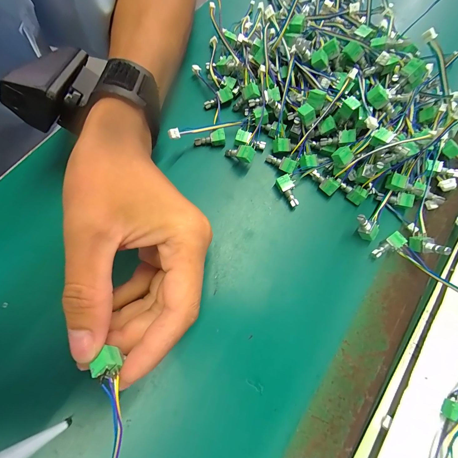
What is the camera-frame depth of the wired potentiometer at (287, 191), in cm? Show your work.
Edge pixels: (279, 176), (298, 204)
Actual span parallel to the image plane ≈ 3.0 cm
Span in pixels = √((298 - 279)² + (204 - 176)²) = 34 px
Focal length ≈ 240 px
Distance from the camera = focal length × actual span / span in pixels = 240 × 3.0 / 34 = 21.2 cm
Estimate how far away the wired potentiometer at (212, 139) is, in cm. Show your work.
Edge pixels: (194, 140), (225, 138)
Actual span parallel to the image plane ≈ 2.9 cm
Span in pixels = √((225 - 194)² + (140 - 138)²) = 31 px
Distance from the camera = focal length × actual span / span in pixels = 240 × 2.9 / 31 = 22.5 cm
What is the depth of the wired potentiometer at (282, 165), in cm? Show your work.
Edge pixels: (265, 158), (296, 168)
Actual span parallel to the image plane ≈ 2.9 cm
Span in pixels = √((296 - 265)² + (168 - 158)²) = 33 px
Distance from the camera = focal length × actual span / span in pixels = 240 × 2.9 / 33 = 21.1 cm
